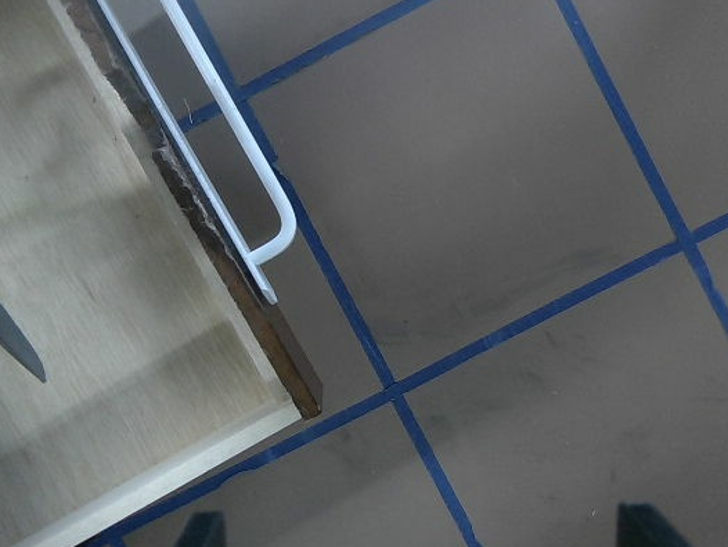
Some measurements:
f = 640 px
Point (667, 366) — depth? The camera is separated from point (667, 366) by 0.462 metres.
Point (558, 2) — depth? The camera is separated from point (558, 2) by 0.459 metres.
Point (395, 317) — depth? The camera is separated from point (395, 317) by 0.469 metres.
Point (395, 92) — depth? The camera is separated from point (395, 92) by 0.465 metres.
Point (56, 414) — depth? The camera is separated from point (56, 414) by 0.352 metres.
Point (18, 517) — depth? The camera is separated from point (18, 517) by 0.352 metres.
